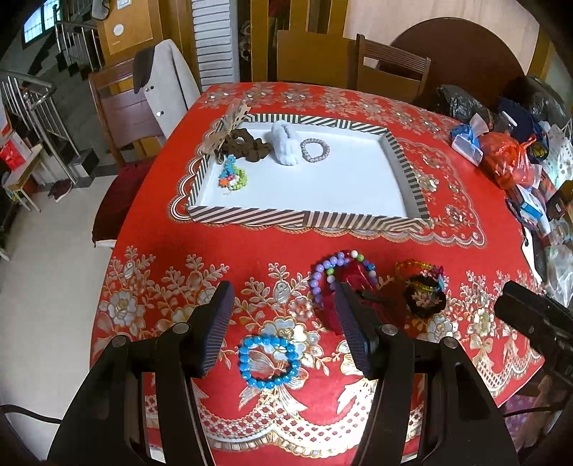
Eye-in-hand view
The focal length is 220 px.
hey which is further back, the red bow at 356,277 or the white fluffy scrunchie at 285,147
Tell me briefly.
The white fluffy scrunchie, by depth.
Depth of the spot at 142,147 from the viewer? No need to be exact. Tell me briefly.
113 cm or so.
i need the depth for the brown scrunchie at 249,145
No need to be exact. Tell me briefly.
The depth is 33 cm.
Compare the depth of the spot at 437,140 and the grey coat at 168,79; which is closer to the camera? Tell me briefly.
The spot at 437,140 is in front.
